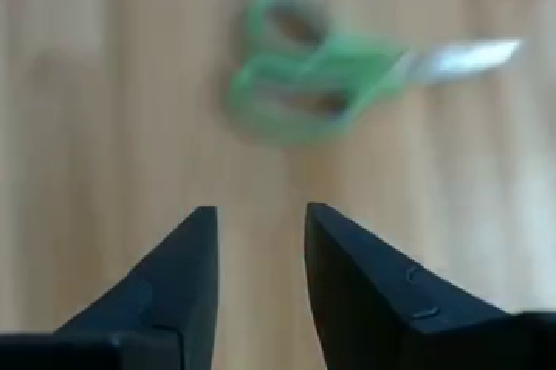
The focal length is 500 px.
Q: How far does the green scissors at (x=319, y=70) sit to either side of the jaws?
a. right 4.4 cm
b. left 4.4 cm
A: a
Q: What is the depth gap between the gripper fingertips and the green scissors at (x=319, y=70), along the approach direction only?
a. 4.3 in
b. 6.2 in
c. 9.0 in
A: b
